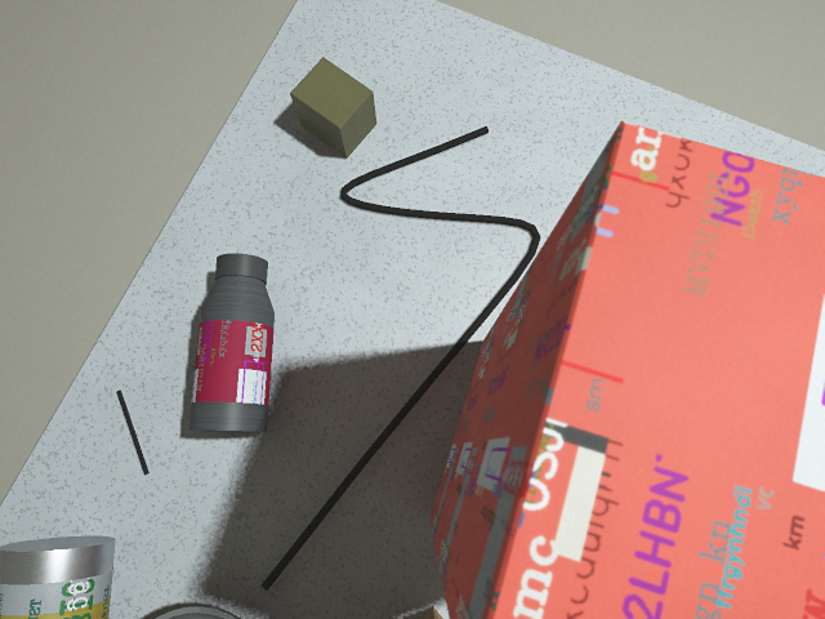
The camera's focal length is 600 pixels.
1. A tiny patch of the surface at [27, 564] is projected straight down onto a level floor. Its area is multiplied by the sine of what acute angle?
88°
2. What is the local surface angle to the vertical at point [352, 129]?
0°
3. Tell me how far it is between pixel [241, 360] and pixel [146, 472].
9.5 cm
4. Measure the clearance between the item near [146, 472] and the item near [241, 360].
4.0 cm
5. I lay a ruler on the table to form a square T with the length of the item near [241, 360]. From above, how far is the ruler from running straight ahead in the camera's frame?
89°
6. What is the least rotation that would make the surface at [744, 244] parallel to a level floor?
0°
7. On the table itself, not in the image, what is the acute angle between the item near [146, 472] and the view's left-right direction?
66°
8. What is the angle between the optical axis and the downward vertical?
13°
